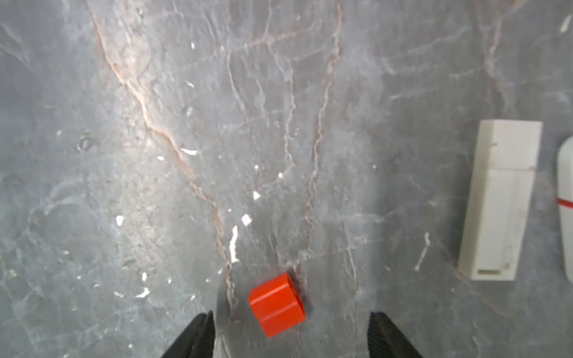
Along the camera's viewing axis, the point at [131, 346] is 4 in out.
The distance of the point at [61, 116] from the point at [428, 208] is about 5 in.
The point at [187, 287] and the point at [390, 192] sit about 3 in from each other.
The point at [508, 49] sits 4 in from the camera.
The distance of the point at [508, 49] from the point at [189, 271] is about 5 in.
